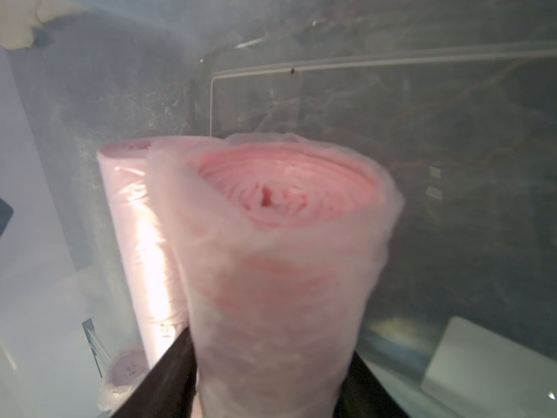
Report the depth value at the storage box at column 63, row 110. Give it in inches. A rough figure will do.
8
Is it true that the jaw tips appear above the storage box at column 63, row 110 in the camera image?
no
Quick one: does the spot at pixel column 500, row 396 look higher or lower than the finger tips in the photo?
lower
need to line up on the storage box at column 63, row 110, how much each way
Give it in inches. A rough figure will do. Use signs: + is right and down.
[-7, -3]
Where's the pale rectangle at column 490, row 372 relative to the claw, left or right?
right
